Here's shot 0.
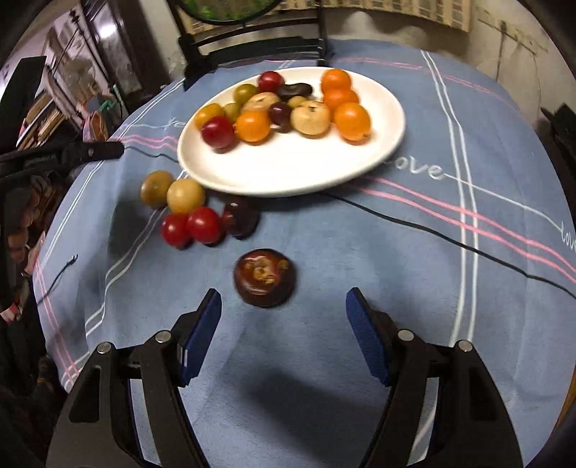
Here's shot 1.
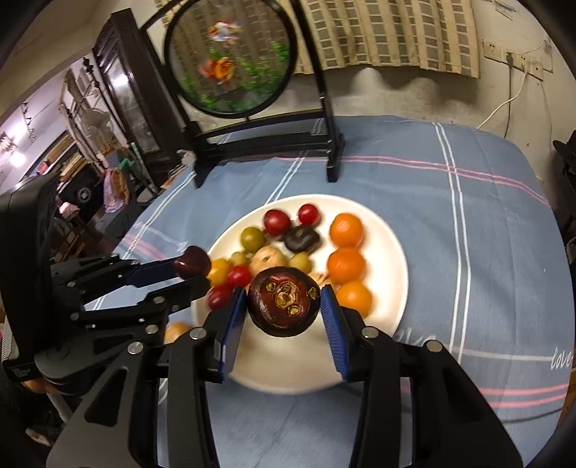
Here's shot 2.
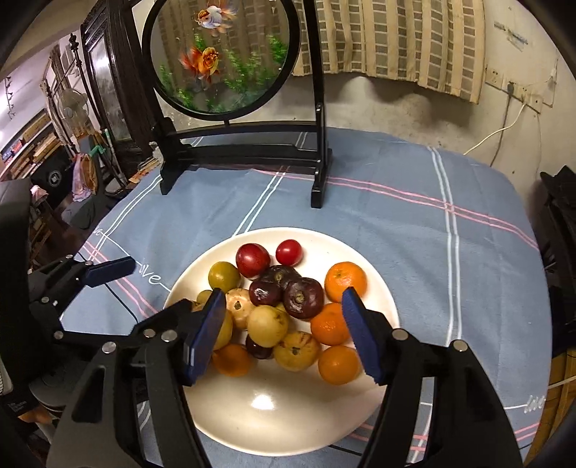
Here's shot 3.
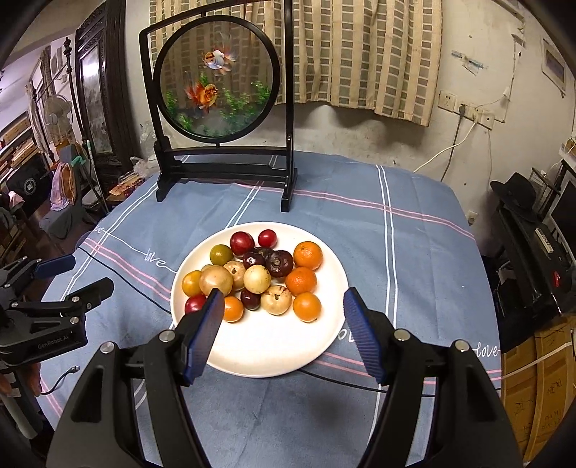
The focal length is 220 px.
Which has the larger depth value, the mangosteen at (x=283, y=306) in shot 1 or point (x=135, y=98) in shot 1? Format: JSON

{"answer": "point (x=135, y=98) in shot 1"}

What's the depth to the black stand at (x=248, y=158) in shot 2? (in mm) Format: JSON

{"answer_mm": 400}

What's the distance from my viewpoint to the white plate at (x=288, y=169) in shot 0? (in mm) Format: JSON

{"answer_mm": 201}

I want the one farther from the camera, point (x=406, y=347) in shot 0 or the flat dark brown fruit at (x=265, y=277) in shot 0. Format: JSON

{"answer": "flat dark brown fruit at (x=265, y=277) in shot 0"}

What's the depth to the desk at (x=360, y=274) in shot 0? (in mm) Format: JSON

{"answer_mm": 145}

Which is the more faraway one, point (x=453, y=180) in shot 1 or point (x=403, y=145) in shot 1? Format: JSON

{"answer": "point (x=403, y=145) in shot 1"}

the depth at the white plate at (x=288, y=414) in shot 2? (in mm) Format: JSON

{"answer_mm": 162}

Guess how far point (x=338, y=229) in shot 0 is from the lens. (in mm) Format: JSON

{"answer_mm": 165}

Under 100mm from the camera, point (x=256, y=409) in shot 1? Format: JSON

{"answer": false}

